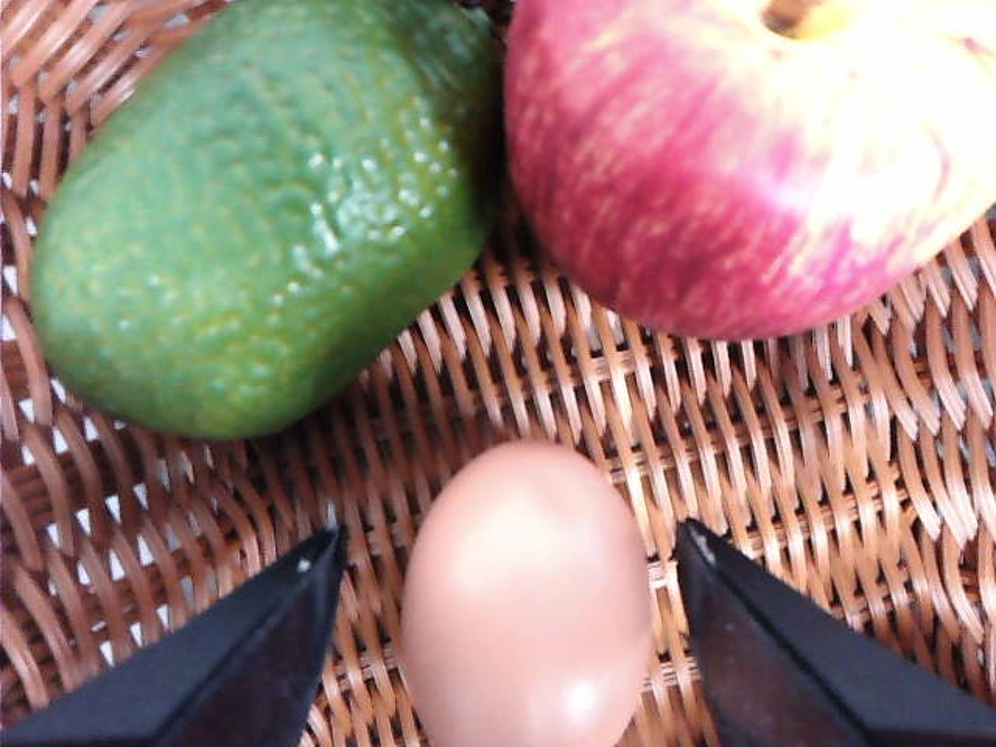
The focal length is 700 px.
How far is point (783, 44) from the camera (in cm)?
7.4
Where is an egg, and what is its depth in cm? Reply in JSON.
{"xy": [523, 652], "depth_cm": 10.9}
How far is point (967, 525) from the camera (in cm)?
13.5
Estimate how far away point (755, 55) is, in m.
0.073
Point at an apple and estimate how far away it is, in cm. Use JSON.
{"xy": [735, 167], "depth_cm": 7.5}
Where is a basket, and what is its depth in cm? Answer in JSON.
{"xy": [831, 447], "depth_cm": 14.4}
